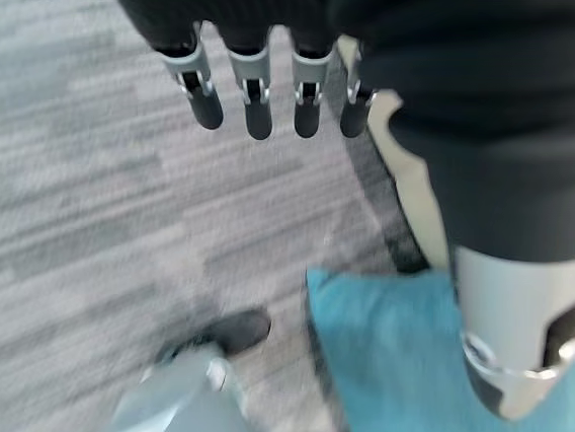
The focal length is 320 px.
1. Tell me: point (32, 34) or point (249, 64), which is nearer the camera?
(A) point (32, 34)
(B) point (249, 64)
(B)
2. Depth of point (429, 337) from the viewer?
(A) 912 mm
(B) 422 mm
(B)
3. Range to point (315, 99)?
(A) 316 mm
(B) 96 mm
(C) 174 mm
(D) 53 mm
(C)
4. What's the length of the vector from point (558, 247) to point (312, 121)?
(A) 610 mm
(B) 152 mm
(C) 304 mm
(B)
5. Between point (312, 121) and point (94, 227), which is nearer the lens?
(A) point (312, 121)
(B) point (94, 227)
(A)
